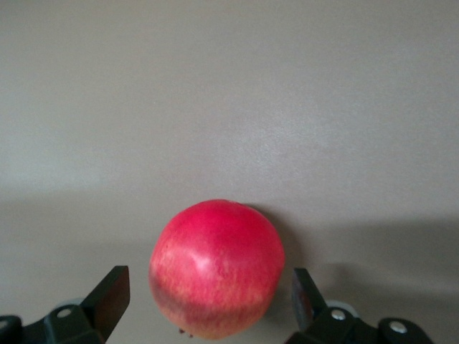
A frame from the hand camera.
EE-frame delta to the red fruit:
0.2 inches to the right, then 0.8 inches up, then 1.0 inches back.
